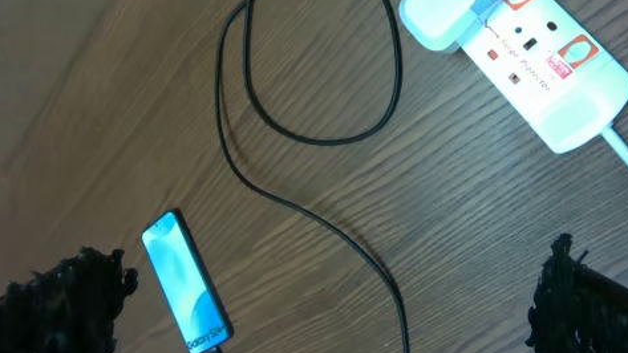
**Question:** What's the left-right and up-down distance between where the gripper is pointing and the white adapter at column 442, row 7?
**Answer:** 7.1cm to the right, 1.9cm up

**Question:** How far does the hand need to go straight ahead to be even with the white adapter at column 442, row 7?
**Answer:** approximately 21.8cm

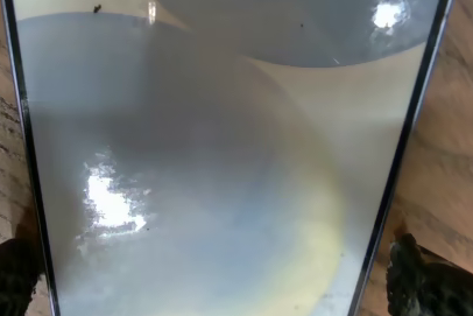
**Question:** What's the left-right and up-down distance between where the gripper is pointing and the phone?
**Answer:** 0.1cm to the right, 4.0cm up

